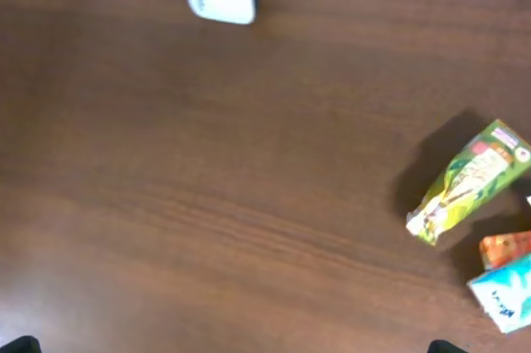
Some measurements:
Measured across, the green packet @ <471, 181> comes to 4.9 centimetres.
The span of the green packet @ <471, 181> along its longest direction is 14.4 centimetres.
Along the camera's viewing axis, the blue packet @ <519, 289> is 34.8 centimetres out.
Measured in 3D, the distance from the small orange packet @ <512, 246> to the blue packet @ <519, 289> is 5.1 centimetres.
